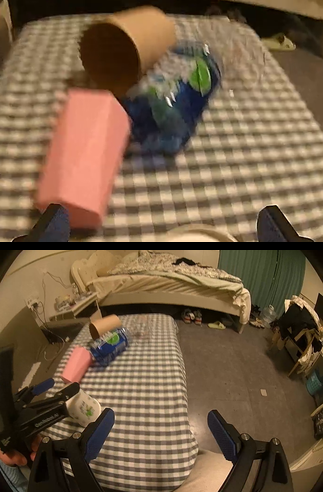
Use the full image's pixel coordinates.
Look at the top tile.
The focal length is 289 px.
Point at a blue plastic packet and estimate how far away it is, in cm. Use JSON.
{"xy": [173, 102], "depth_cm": 23.2}
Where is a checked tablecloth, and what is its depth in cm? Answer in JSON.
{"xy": [267, 149], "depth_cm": 29.3}
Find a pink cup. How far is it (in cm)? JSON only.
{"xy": [84, 156], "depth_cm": 19.8}
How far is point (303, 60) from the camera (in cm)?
147.1
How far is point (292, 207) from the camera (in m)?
0.25
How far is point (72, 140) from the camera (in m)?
0.20
